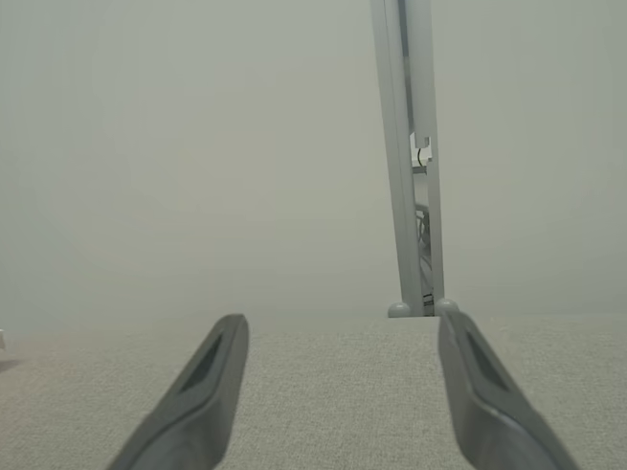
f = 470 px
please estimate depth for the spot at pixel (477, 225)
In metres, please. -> 0.718 metres
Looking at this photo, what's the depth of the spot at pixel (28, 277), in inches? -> 39.8 inches
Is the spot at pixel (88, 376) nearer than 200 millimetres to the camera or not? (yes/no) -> No
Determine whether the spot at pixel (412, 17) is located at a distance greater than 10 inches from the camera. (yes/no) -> Yes
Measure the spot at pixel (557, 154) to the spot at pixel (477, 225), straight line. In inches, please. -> 5.8 inches
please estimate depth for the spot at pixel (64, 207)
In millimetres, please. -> 919 millimetres
